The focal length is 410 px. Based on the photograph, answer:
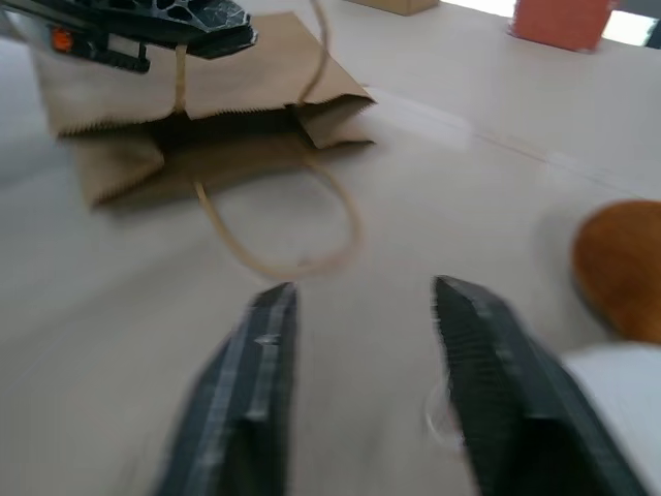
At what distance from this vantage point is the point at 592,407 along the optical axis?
61mm

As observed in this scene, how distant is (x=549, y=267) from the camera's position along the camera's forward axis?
0.225m

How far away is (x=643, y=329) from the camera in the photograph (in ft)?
0.590

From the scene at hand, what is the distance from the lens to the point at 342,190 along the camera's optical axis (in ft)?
0.876

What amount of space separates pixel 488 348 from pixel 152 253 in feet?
0.633

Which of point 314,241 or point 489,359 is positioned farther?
point 314,241

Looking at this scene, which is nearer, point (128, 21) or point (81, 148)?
point (128, 21)

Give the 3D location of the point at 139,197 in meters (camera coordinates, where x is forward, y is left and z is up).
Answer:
(0.248, 0.115, 0.032)

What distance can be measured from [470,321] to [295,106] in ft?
0.883

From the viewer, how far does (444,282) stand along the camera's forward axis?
0.095m

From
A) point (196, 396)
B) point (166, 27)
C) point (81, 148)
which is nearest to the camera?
point (196, 396)

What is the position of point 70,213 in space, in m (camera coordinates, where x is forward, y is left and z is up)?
(0.236, 0.151, 0.022)

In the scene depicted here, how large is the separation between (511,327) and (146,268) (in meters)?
0.189

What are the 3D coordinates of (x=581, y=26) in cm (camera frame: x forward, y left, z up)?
(47.4, -30.3, 26.7)

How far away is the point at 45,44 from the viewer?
0.203 metres

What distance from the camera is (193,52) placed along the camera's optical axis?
0.199 metres

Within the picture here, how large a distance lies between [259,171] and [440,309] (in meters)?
0.204

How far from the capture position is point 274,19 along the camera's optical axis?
0.342 metres

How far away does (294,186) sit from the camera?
267 mm

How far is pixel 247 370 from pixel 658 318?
195 mm

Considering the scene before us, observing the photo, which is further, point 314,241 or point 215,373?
point 314,241

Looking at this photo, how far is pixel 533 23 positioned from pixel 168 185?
1.633 feet

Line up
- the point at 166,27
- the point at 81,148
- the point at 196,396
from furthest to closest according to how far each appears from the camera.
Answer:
the point at 81,148 > the point at 166,27 > the point at 196,396
